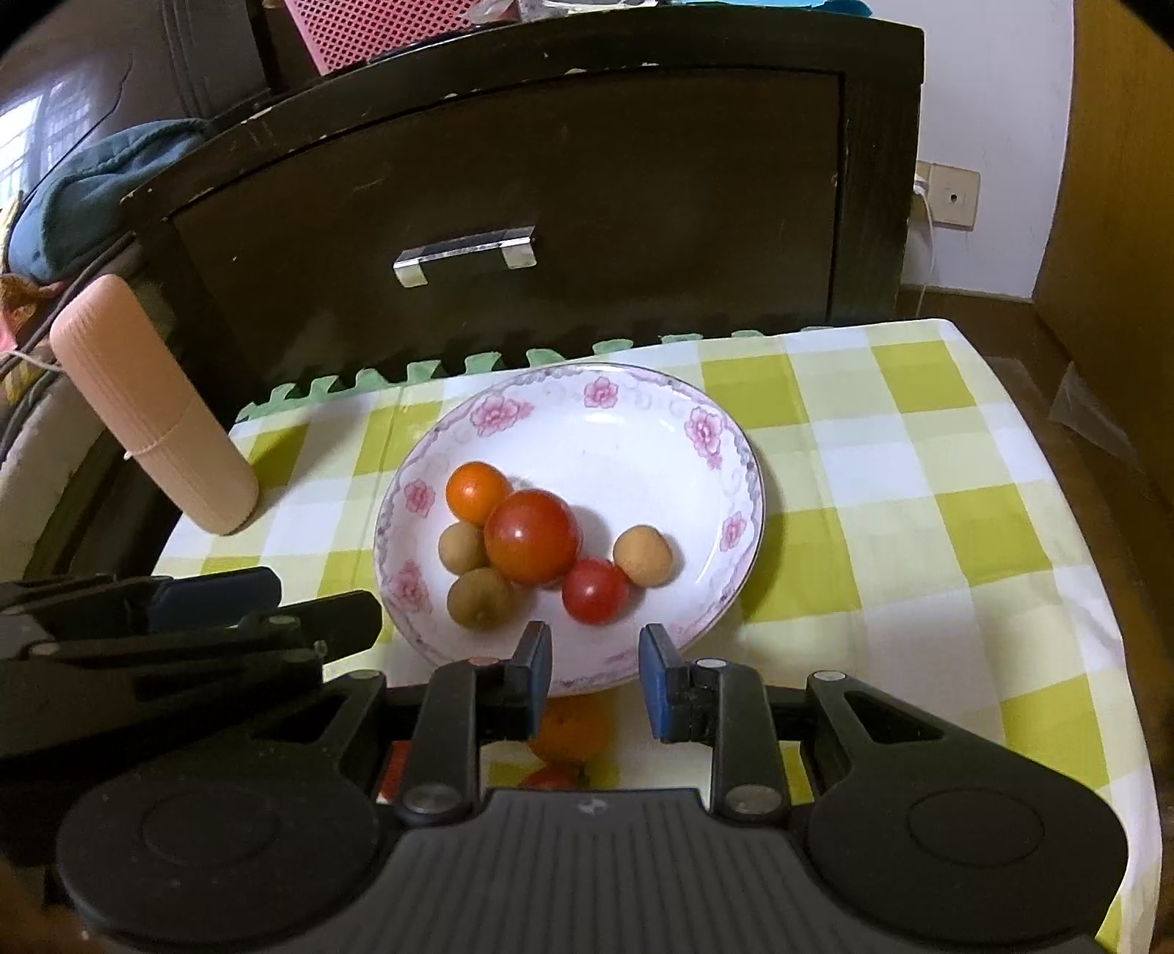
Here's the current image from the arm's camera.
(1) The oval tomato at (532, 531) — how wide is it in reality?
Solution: The oval tomato at (532, 531): about 0.041 metres.
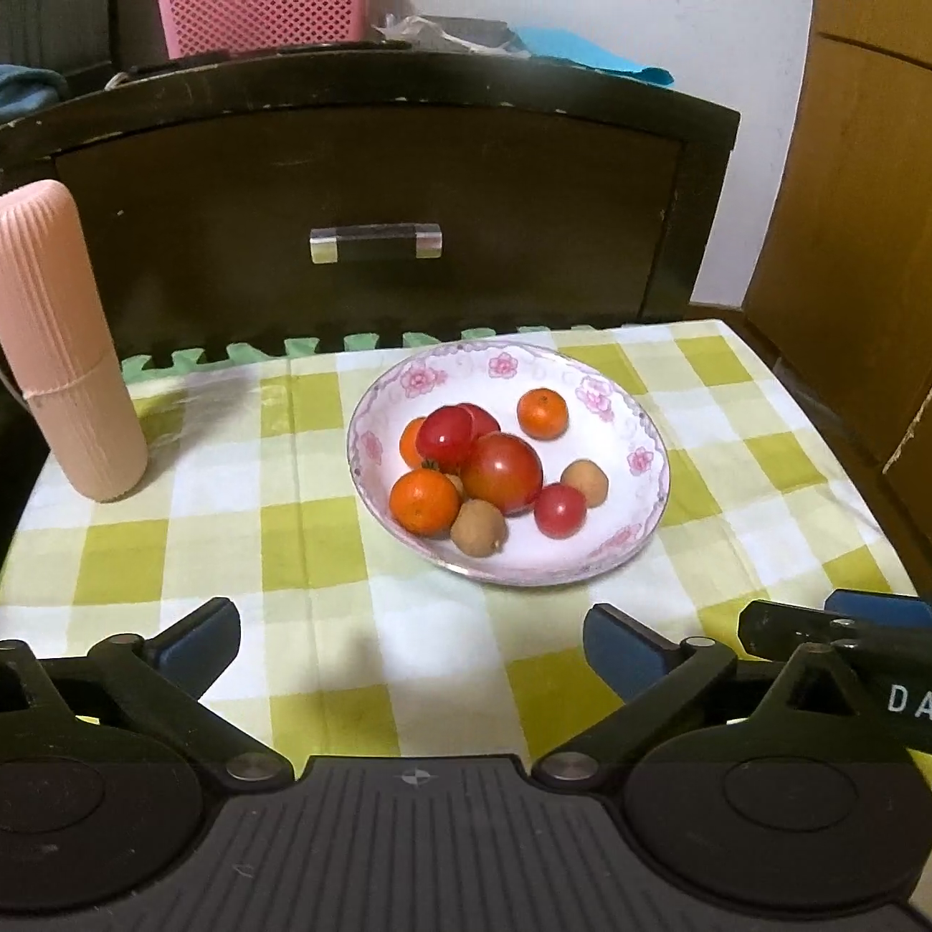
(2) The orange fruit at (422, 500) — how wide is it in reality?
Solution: The orange fruit at (422, 500): about 0.032 metres.
